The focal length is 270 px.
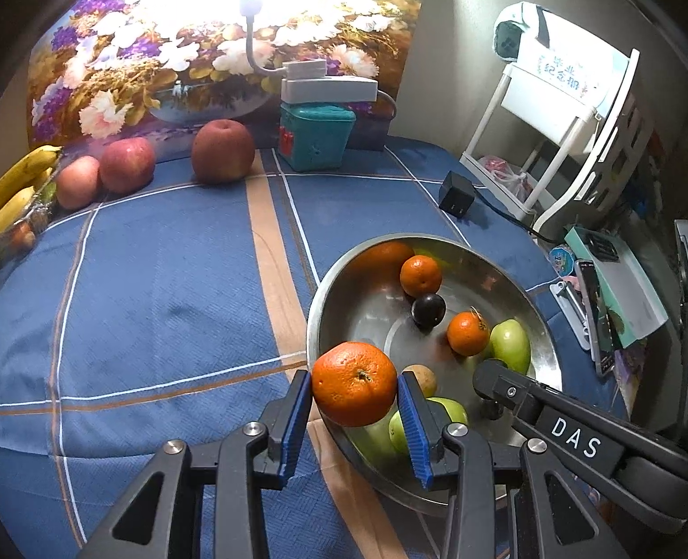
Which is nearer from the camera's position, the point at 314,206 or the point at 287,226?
the point at 287,226

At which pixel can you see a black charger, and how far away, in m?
[456,199], 0.332 m

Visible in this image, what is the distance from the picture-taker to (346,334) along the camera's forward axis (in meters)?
0.20

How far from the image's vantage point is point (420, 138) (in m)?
0.53

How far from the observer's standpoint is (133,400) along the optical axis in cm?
12.8

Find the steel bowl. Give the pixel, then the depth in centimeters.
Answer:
(316, 303), 17.3 centimeters

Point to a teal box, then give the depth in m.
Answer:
(316, 134), 0.292 m

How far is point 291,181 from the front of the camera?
1.004 feet

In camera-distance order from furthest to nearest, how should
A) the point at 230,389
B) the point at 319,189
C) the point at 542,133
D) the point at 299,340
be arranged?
1. the point at 542,133
2. the point at 319,189
3. the point at 299,340
4. the point at 230,389

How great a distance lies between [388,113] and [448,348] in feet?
1.22

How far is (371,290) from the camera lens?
0.23 m

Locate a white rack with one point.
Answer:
[565, 125]

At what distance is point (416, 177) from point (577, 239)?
30.3 cm

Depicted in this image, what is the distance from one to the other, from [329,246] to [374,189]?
0.437 feet

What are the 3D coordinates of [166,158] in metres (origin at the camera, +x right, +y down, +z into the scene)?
(-0.247, -0.175, 0.297)

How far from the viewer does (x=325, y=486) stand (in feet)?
0.42

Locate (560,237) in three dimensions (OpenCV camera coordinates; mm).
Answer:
(424, -95, 409)

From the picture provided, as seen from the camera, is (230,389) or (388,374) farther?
(230,389)

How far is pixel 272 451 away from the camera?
6.2cm

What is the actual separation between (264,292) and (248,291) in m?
0.01

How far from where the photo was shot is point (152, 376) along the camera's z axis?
0.470 ft
